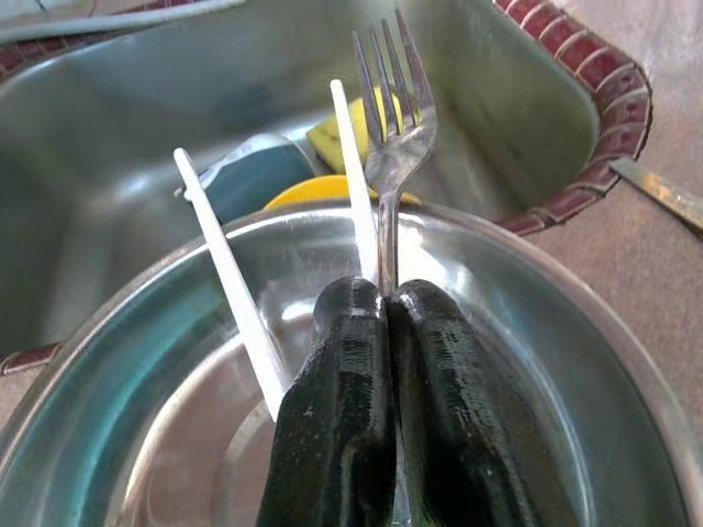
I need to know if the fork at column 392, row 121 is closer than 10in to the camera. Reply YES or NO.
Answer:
YES
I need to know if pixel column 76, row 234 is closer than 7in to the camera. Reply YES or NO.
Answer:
NO
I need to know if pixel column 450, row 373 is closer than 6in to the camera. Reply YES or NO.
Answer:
YES
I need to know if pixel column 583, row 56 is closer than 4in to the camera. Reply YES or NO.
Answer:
NO
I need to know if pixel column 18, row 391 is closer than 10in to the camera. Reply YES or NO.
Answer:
YES
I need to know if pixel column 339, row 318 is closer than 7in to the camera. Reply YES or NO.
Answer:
YES
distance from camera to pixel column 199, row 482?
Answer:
Roughly 5.6in from the viewpoint.
